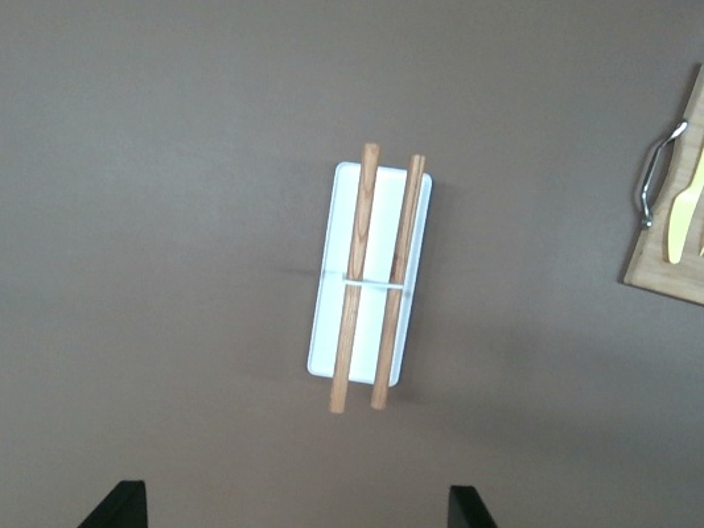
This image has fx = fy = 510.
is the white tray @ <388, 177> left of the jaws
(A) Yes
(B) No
B

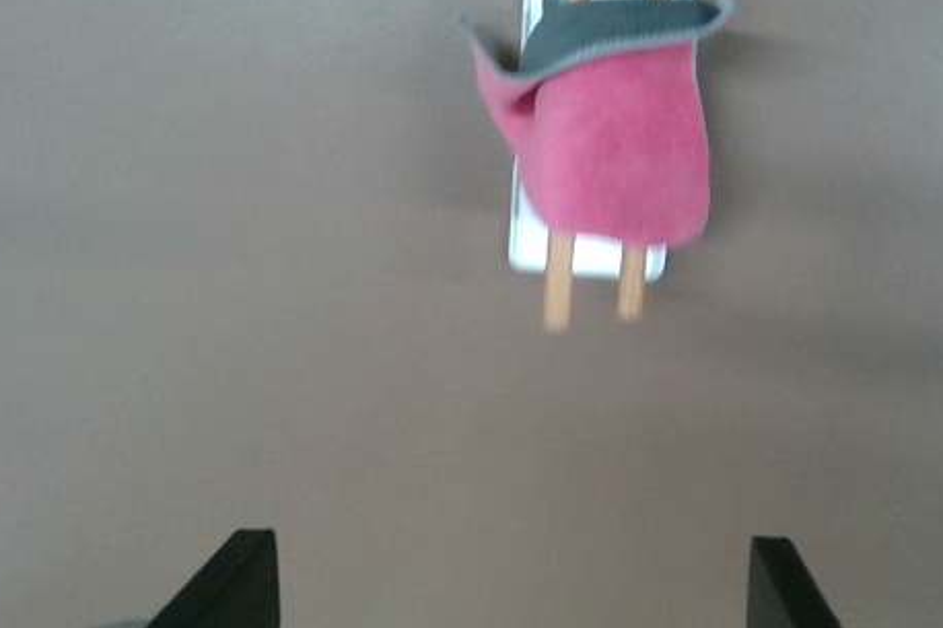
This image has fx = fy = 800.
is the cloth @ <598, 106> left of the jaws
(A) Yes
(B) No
B

